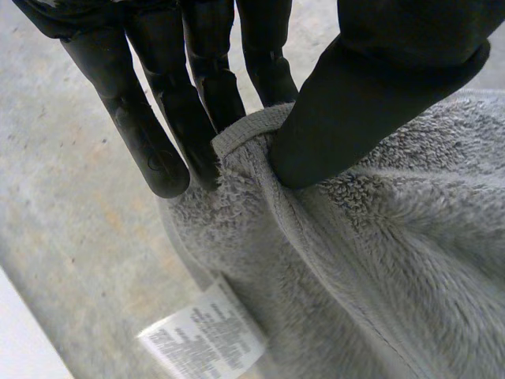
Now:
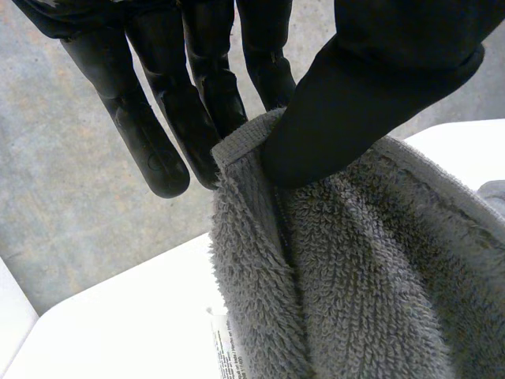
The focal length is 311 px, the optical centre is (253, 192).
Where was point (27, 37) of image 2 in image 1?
[135, 239]
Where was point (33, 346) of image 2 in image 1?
out of view
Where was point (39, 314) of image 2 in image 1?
out of view
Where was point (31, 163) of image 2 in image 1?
[156, 360]
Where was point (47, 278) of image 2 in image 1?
out of view
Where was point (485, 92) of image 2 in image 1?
out of view
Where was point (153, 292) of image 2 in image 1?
out of view
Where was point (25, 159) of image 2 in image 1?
[150, 357]
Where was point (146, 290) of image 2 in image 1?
out of view
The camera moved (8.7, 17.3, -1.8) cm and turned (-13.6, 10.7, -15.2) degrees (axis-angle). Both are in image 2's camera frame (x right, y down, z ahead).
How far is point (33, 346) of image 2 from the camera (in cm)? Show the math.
Match in image 1: out of view, so can't triangulate
Estimated depth: about 53.8 cm
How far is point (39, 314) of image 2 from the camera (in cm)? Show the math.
Match in image 1: out of view, so can't triangulate
Estimated depth: about 65.6 cm
